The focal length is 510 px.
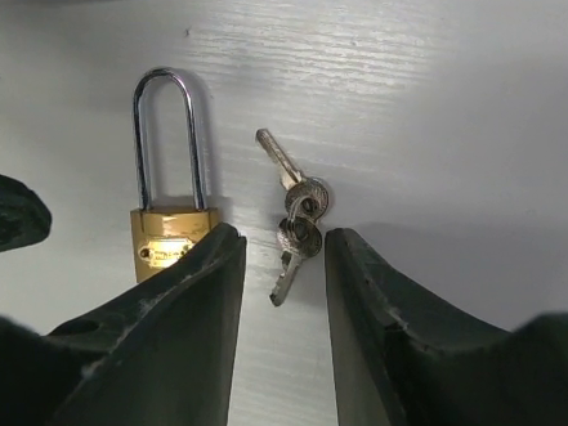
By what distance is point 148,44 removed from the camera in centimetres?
16.9

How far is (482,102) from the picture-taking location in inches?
5.75

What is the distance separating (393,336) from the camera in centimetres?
6.9

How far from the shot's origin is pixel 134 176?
0.181m

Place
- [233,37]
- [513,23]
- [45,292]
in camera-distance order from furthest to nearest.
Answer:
[45,292] > [233,37] > [513,23]

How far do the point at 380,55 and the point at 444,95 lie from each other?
2.3 centimetres

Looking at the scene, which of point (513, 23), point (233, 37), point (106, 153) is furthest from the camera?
point (106, 153)

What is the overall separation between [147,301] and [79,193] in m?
0.116

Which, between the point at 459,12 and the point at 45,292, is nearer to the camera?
the point at 459,12

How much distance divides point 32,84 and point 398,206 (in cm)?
13.9

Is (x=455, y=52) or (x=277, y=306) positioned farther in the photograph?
(x=277, y=306)

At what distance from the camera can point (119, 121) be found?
17.8 centimetres

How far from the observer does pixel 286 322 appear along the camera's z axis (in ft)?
0.584

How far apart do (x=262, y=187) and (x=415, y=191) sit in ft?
0.164

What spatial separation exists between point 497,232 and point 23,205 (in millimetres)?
128

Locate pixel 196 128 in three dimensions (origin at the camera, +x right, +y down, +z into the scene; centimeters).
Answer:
(-3.0, -2.9, 17.0)

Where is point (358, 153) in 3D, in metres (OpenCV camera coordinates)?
(0.024, -0.019, 0.159)

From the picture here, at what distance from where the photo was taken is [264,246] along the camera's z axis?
0.571ft

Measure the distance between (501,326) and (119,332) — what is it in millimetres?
127

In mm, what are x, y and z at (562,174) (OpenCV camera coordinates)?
(81, -11, 145)

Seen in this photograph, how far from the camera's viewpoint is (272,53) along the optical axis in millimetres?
159

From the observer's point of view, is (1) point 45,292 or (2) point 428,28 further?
(1) point 45,292

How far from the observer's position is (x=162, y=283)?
97mm
